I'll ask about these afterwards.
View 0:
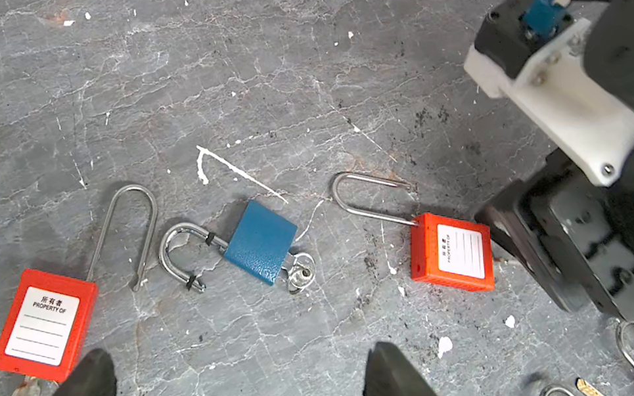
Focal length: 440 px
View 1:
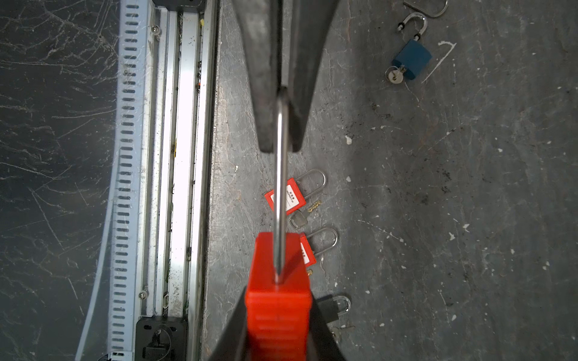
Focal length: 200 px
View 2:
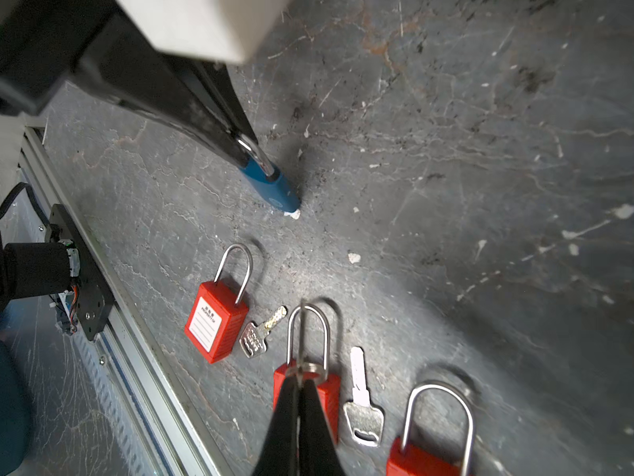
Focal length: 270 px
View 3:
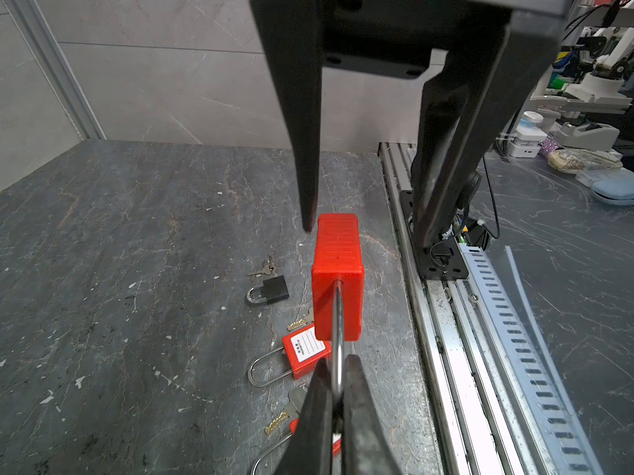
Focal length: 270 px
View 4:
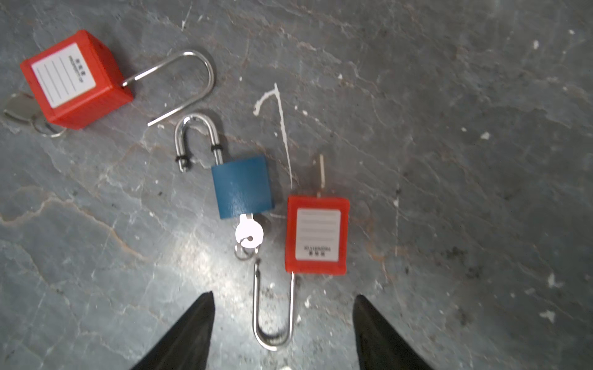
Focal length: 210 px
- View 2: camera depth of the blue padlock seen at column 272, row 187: 15.6cm
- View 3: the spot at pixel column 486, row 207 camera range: 48.0cm
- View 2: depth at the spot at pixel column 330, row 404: 7.7cm
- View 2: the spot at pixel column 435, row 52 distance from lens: 14.5cm
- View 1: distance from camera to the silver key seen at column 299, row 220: 29.1cm
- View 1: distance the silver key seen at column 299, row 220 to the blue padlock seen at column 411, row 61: 25.4cm
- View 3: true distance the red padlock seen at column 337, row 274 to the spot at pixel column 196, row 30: 68.0cm
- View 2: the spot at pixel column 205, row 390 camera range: 22.8cm
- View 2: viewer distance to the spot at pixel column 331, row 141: 17.3cm
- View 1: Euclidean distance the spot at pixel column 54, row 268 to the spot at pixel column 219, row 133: 30.1cm
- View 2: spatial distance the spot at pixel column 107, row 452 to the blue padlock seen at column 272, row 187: 38.1cm
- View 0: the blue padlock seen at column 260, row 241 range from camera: 27.2cm
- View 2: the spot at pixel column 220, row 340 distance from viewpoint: 19.3cm
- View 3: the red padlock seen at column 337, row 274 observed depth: 10.1cm
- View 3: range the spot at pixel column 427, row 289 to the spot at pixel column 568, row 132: 61.8cm
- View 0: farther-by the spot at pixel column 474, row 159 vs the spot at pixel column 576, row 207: 11.9cm
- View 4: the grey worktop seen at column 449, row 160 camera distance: 15.0cm
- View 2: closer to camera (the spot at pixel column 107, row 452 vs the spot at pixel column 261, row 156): the spot at pixel column 261, row 156
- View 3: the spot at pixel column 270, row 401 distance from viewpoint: 27.5cm
